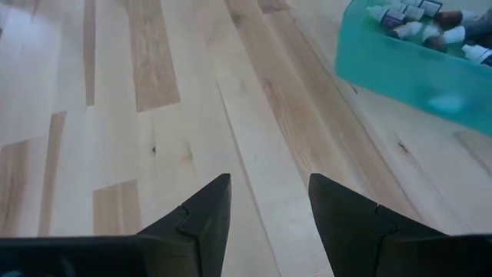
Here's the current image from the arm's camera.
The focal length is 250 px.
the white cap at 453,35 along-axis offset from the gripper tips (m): 0.207
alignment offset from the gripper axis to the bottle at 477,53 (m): 0.239 right, 0.049 up
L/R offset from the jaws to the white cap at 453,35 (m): 0.223 right
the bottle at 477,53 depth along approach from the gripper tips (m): 0.188
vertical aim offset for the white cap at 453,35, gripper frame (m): 0.067 up
